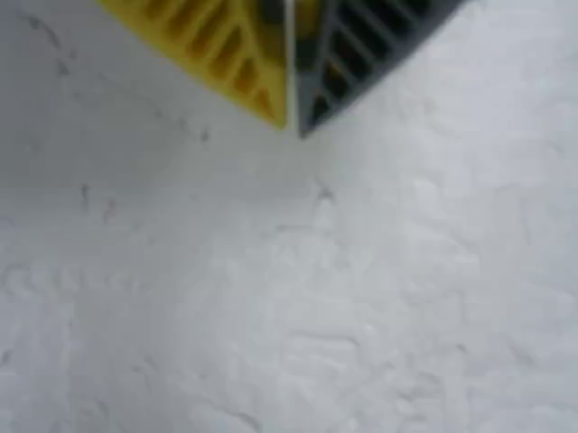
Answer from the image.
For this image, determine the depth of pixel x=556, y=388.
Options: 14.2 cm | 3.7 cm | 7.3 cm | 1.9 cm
14.2 cm
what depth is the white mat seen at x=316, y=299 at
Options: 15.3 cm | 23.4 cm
15.3 cm
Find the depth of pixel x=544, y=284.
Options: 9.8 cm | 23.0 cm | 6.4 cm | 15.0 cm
15.0 cm
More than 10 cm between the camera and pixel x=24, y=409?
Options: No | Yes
Yes
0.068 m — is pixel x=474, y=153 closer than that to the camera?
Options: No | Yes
No
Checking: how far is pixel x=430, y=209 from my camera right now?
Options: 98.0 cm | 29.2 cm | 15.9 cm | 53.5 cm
15.9 cm
